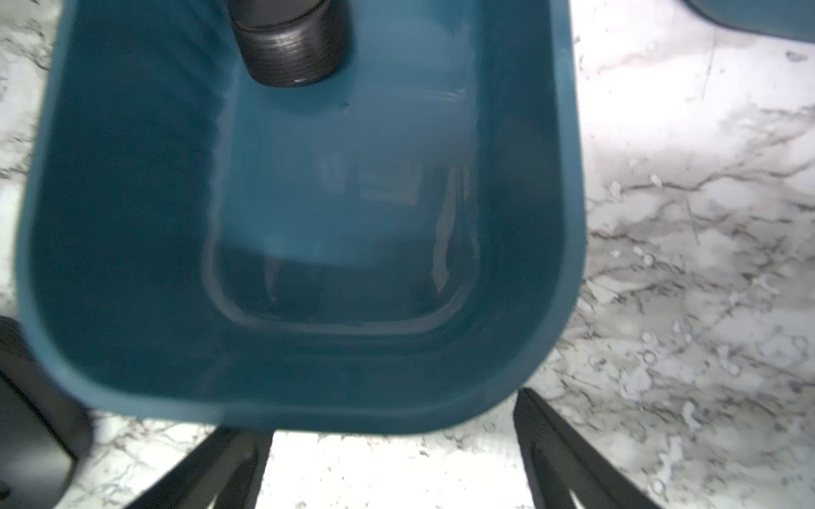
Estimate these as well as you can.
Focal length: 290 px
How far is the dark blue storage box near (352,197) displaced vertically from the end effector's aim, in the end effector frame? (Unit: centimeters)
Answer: 4.5 up
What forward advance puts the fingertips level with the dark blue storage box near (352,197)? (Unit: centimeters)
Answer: 7.7
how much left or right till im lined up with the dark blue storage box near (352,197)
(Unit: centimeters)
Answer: 2.5 left
